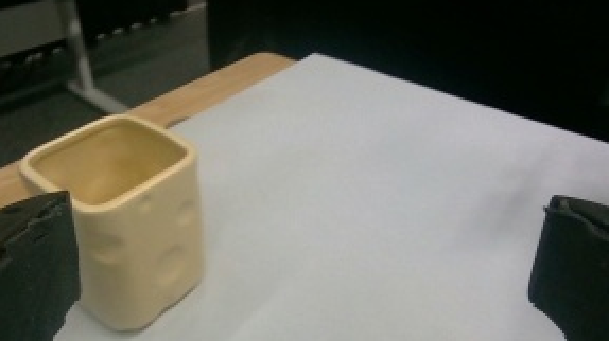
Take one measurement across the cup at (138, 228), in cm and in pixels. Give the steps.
Actual span: about 12.9 cm
Edge pixels: (89, 123), (173, 301)
Span in pixels = sqrt((173 - 89)^2 + (301 - 123)^2) = 197 px
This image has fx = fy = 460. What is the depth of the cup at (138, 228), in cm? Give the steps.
Depth = focal length * actual span / span in pixels = 460 * 12.9 / 197 = 30.1 cm
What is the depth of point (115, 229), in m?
0.243
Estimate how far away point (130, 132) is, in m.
0.306
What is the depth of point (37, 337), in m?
0.078
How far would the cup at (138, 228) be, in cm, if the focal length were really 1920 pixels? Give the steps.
Depth = focal length * actual span / span in pixels = 1920 * 12.9 / 197 = 125.7 cm
